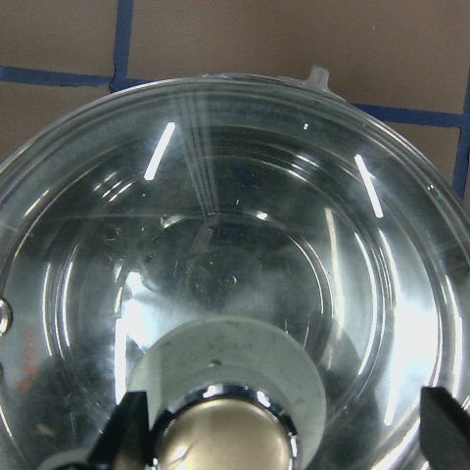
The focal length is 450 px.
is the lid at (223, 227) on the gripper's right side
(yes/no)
no
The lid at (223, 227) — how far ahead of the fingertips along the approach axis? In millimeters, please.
approximately 91 millimeters
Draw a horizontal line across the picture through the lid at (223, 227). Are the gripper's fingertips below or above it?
below
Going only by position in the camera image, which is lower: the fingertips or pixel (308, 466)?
pixel (308, 466)
